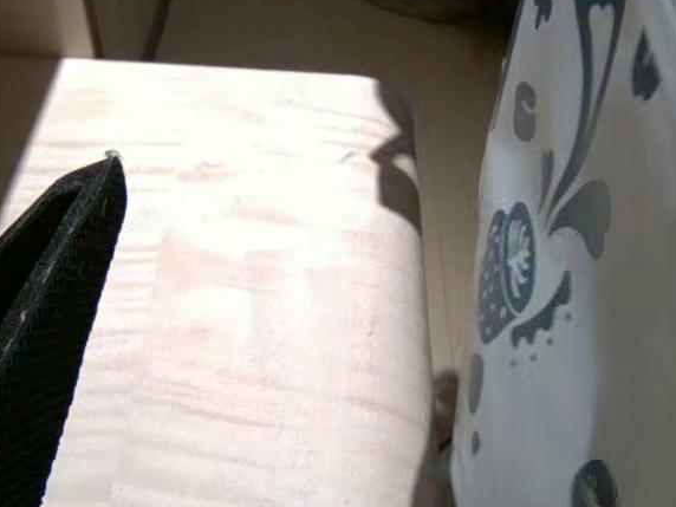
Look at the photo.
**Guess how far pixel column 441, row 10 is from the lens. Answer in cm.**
179.1 cm

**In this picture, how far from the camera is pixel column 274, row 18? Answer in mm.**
1745 mm

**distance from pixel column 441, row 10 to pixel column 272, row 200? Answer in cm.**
152.2 cm

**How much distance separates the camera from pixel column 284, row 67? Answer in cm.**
165.0 cm

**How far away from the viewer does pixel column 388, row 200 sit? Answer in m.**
0.406 m

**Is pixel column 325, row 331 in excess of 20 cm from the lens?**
Yes

